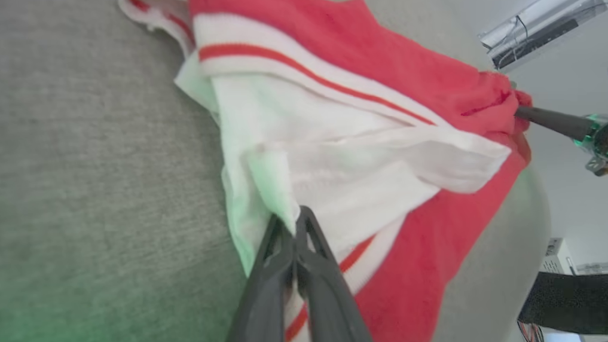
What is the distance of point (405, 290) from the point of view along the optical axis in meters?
0.165

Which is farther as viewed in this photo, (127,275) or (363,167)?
(363,167)

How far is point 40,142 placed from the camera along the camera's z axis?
0.278 feet

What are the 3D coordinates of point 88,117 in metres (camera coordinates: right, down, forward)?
(-0.073, -0.018, 0.095)

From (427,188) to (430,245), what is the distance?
37 mm

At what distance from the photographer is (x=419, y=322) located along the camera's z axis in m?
0.166

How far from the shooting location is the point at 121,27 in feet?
0.374

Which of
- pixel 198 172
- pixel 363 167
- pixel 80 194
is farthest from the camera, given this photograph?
pixel 363 167

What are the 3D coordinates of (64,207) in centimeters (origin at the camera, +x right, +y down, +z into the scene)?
(-7.1, 1.1, 8.3)

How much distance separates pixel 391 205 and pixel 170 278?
12.4cm

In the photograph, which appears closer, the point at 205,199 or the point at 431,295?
the point at 205,199

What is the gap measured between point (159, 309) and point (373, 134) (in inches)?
5.32

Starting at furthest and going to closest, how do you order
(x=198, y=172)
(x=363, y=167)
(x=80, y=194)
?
1. (x=363, y=167)
2. (x=198, y=172)
3. (x=80, y=194)

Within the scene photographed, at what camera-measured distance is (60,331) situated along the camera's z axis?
74mm

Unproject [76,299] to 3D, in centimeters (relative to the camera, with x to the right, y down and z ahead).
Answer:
(-6.4, 3.6, 7.8)

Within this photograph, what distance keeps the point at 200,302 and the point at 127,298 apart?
0.074ft

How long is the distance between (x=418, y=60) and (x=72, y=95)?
0.254 m

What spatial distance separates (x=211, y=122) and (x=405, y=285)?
0.135 meters

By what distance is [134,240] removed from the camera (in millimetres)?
91

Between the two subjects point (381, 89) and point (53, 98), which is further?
point (381, 89)

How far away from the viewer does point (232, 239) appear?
109 millimetres

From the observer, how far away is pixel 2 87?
3.30 inches

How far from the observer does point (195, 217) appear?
0.343ft
